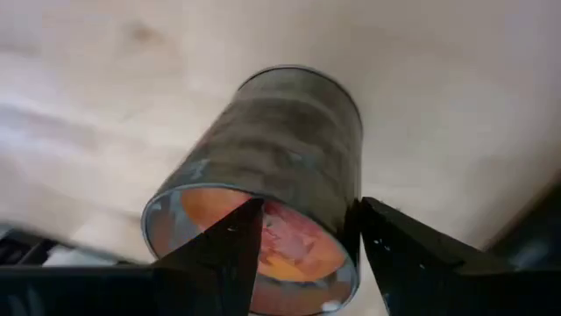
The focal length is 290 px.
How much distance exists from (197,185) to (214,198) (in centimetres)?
2.3

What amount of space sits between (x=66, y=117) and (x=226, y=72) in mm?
126

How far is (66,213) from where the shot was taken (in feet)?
0.882

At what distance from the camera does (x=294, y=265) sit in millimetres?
114

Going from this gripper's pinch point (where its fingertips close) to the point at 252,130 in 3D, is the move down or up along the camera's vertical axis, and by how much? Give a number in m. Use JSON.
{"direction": "up", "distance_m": 0.030}

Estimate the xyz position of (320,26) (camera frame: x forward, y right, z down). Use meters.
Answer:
(0.128, 0.017, -0.061)

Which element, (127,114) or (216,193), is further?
(127,114)

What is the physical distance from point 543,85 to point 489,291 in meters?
0.125

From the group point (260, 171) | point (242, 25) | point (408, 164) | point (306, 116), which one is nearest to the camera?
point (260, 171)

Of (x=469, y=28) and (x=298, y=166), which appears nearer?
(x=298, y=166)

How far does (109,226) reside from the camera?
26.8 centimetres

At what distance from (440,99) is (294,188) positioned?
97mm

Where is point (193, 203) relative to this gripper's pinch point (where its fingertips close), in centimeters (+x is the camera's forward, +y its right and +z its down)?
(0.0, -4.5, -0.2)

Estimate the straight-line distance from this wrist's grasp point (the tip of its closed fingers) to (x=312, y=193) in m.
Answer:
0.023

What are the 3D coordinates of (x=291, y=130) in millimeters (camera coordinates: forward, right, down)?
(105, 4, -11)

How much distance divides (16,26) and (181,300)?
20.1 cm

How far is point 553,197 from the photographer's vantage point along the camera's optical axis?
14.5 centimetres

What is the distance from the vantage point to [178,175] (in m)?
0.093

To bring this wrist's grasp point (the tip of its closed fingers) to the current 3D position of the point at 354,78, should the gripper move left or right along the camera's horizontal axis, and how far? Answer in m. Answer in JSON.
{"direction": "right", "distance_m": 0.025}

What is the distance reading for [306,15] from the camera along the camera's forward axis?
126mm

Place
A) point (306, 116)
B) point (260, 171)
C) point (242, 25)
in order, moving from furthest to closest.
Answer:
point (242, 25), point (306, 116), point (260, 171)

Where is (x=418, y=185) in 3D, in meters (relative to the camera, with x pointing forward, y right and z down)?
(0.169, 0.082, 0.015)

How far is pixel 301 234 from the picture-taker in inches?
4.11

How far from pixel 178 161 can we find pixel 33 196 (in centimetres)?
17.6

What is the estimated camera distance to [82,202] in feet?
0.828

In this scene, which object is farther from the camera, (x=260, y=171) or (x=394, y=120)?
(x=394, y=120)

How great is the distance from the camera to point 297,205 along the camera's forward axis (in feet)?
0.272
